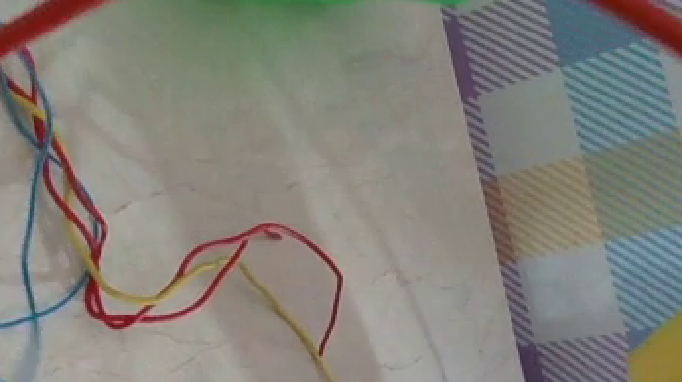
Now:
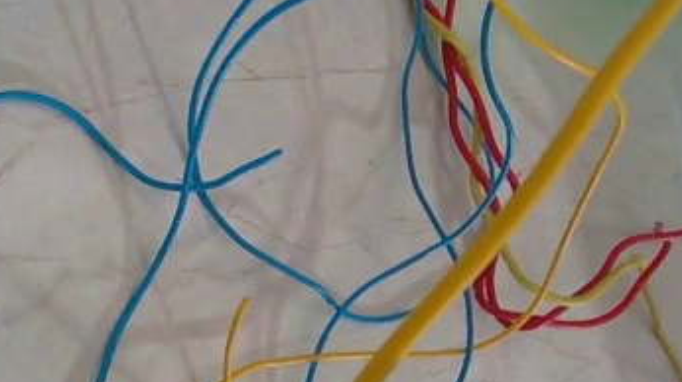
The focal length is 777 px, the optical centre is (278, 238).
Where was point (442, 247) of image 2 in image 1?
[51, 274]
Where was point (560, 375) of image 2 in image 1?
[182, 358]
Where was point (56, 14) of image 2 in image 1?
out of view
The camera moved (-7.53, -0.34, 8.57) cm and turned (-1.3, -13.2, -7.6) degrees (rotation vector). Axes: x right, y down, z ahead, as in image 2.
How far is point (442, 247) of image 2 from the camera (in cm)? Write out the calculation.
Match in image 1: (51, 274)
Lens distortion: small
With the camera's turn undone = (51, 274) rotated by (1.3, 13.2, 7.6) degrees = (234, 238)
Shift in x = 234 - 442 = -208 px
Pixels from centre = 234 - 278 = -44 px
Depth = (focal length * move right - pixels from centre * move ahead) / shift = (777 * (-7.53) - (-44) * 8.57) / (-208) = (-5850.81 - (-377.08)) / (-208) = -5473.73 / (-208) = 26.3 cm
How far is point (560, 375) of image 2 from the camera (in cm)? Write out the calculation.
Match in image 1: (182, 358)
Lens distortion: small
With the camera's turn undone = (182, 358) rotated by (1.3, 13.2, 7.6) degrees = (348, 338)
Shift in x = 348 - 560 = -212 px
Pixels from centre = 348 - 278 = 70 px
Depth = (focal length * move right - pixels from centre * move ahead) / shift = (777 * (-7.53) - 70 * 8.57) / (-212) = (-5850.81 - 599.9) / (-212) = -6450.71 / (-212) = 30.4 cm
